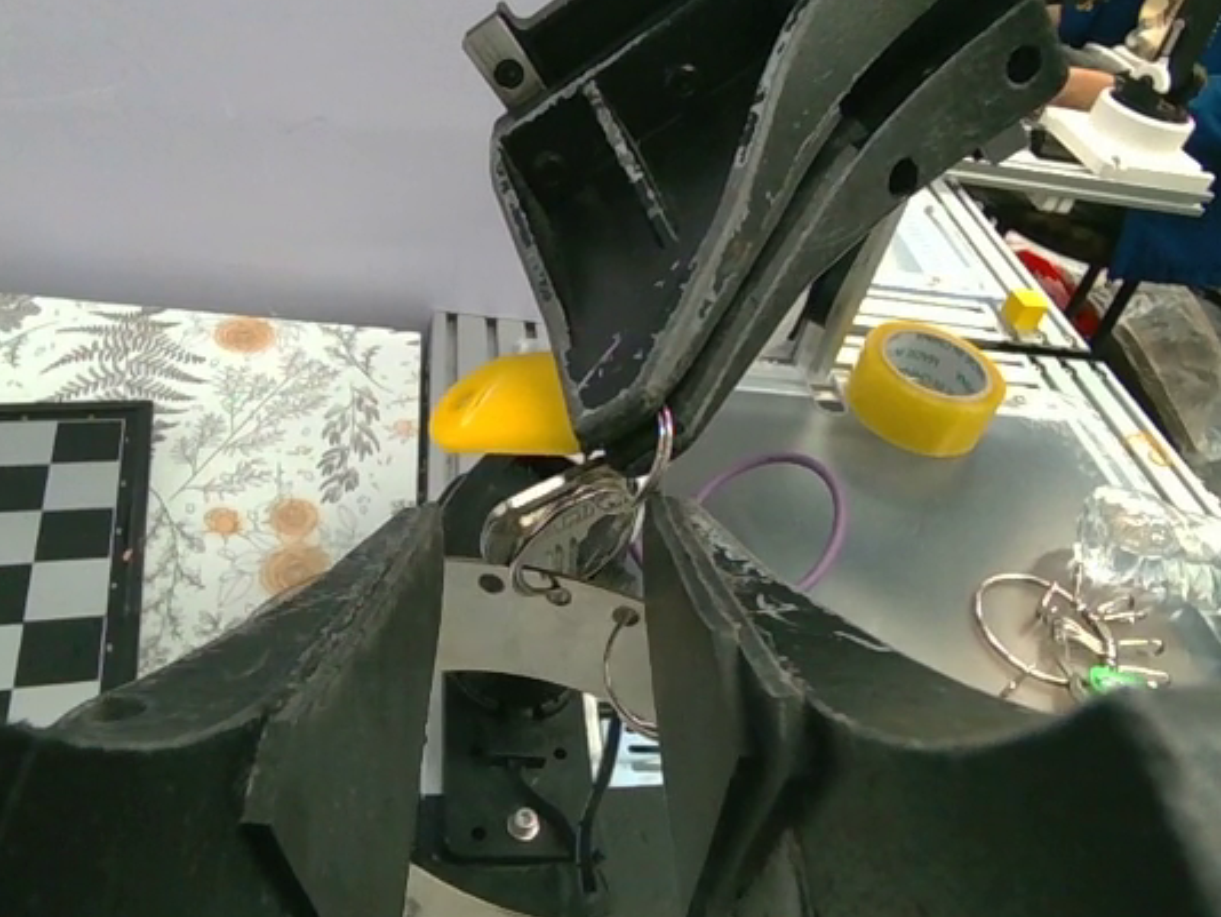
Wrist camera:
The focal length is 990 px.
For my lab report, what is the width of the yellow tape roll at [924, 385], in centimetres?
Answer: 10.3 centimetres.
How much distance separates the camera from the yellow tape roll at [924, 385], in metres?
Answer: 0.721 metres.
